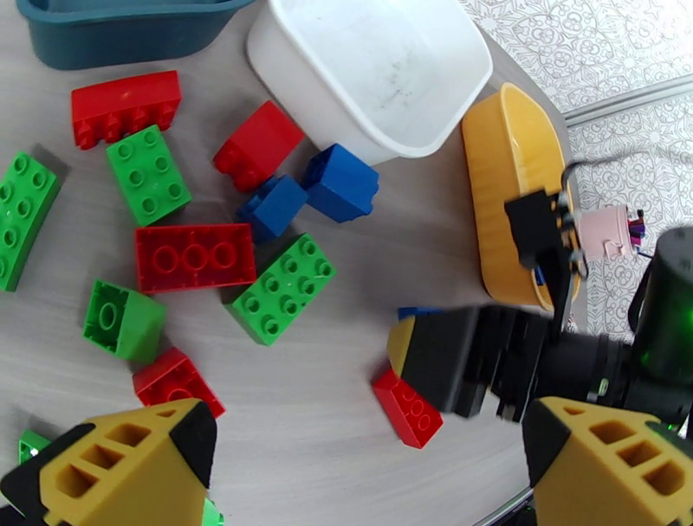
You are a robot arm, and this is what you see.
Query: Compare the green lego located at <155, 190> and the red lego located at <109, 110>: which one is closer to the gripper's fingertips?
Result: The green lego.
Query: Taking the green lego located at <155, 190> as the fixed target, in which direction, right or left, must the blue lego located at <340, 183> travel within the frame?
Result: Left.
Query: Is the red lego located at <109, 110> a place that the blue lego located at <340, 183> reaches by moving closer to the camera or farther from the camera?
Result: Closer.
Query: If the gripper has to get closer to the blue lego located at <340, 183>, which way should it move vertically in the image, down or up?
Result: Up.
